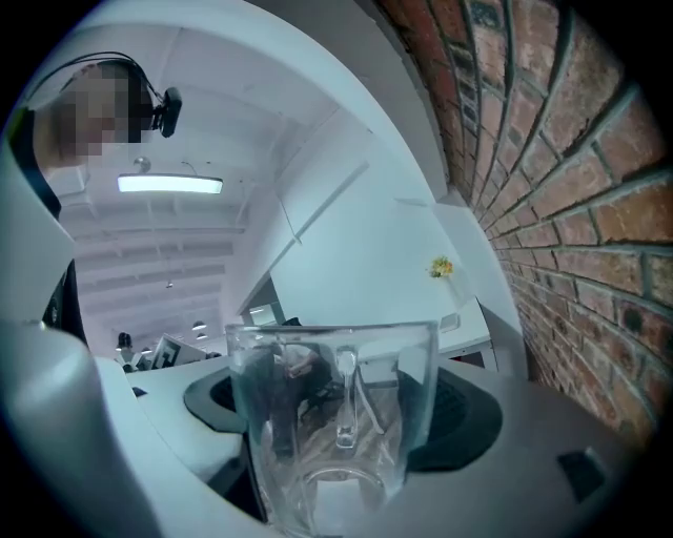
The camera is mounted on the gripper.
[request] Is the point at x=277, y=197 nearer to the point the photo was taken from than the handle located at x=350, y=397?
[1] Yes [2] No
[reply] 2
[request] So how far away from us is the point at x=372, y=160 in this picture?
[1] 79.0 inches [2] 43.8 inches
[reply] 2
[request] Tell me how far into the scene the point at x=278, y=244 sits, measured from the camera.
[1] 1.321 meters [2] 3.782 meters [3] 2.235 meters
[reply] 3
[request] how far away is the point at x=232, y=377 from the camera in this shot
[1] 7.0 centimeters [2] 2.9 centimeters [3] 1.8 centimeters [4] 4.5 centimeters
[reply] 1
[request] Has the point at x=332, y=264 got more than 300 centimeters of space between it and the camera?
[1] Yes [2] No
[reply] 2
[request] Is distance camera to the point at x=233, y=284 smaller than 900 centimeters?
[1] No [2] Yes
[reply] 2
